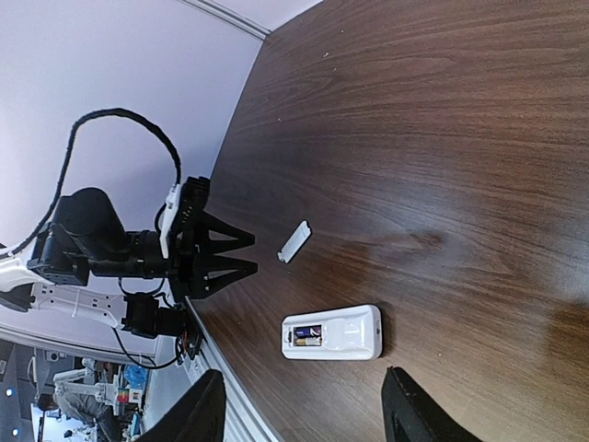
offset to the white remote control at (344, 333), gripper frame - 3.9 centimetres to the right; 11.3 centimetres down; 14.0 centimetres forward
